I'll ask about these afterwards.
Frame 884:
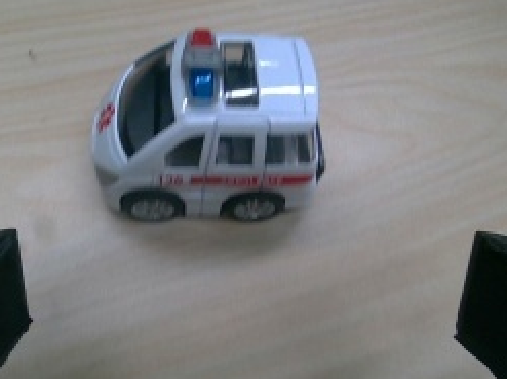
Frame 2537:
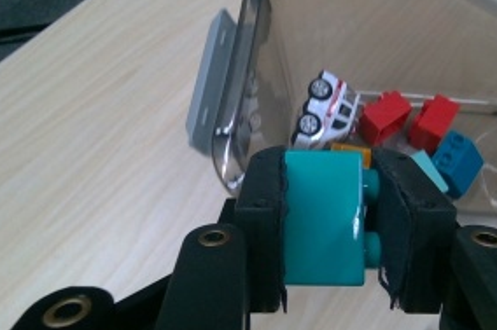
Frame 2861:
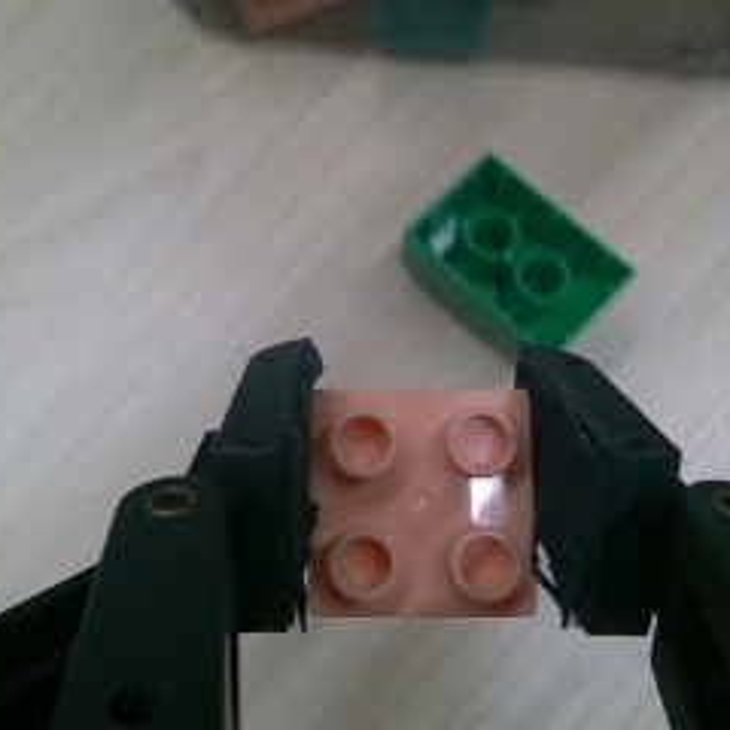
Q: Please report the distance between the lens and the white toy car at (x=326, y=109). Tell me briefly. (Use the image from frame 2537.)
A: 26.9 centimeters or so.
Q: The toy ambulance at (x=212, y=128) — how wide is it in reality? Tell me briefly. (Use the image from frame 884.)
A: Just about 6.0 centimeters.
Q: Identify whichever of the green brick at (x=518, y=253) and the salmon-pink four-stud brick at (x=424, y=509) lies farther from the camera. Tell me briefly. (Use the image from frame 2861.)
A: The green brick is deeper.
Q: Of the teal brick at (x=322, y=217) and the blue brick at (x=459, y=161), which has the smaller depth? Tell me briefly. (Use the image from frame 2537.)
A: The teal brick is nearer the lens.
